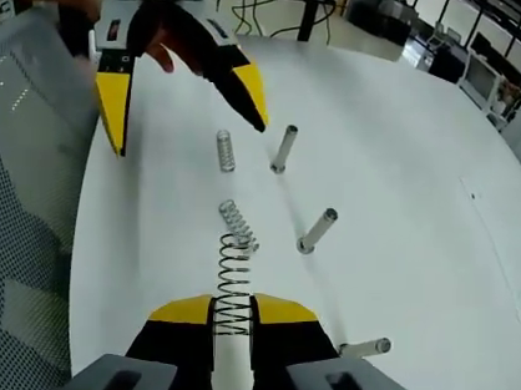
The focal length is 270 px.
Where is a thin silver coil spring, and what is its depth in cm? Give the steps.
Position in the image: (233, 218)
Endpoints: (223, 202), (254, 252)
Span in the image = √((254 − 223)² + (252 − 202)²) = 59 px
Real span ≈ 5.5 cm
Depth = focal length × real span ÷ span in the image = 270 × 5.5 ÷ 59 = 25.2 cm
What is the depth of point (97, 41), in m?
0.140
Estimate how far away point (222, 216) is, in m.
0.246
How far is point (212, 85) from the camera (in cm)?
38.5
